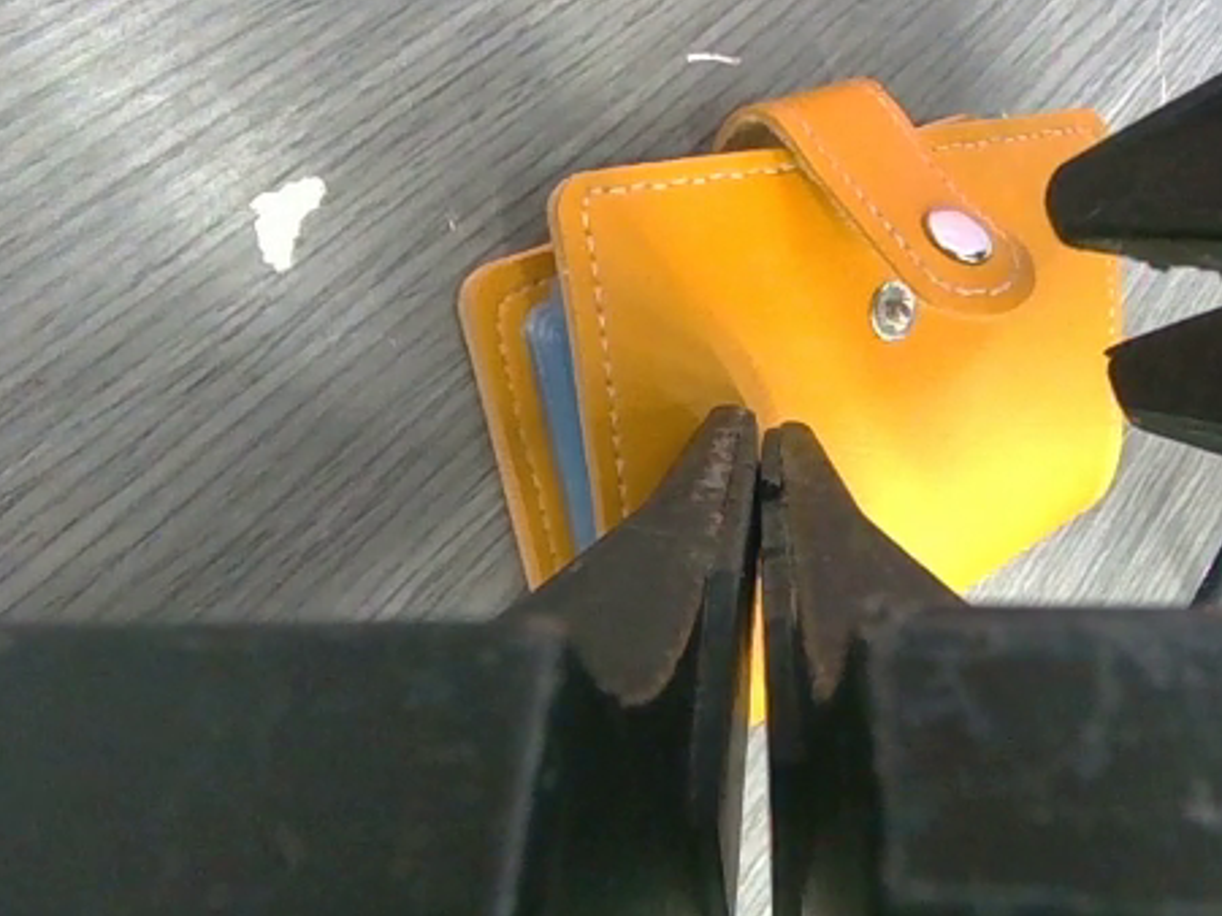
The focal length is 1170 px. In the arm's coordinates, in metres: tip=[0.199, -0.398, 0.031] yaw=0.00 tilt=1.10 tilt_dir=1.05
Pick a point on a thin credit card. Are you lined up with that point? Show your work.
Thin credit card: at (551, 326)
Spot straight below the gripper: (666, 431)
Gap right in the image ≈ -0.024 m
Gap up in the image ≈ 0.015 m
Image right, in the arm's axes = (cos(yaw), sin(yaw)) = (cos(0.00), sin(0.00)) = (1.000, 0.000)
Image up, in the arm's axes = (-sin(yaw), cos(yaw)) = (0.000, 1.000)
Move = gap right * image right + gap up * image up = -0.024 * (1.000, 0.000) + 0.015 * (0.000, 1.000) = (-0.024, 0.015) m
Goal = tip + move = (0.199, -0.398) + (-0.024, 0.015) = (0.175, -0.383) m
Distance to move = sqrt((-0.024)^2 + 0.015^2) = 0.028 m
Lined up (within 0.02 m)? 0.028 >= 0.02, so no
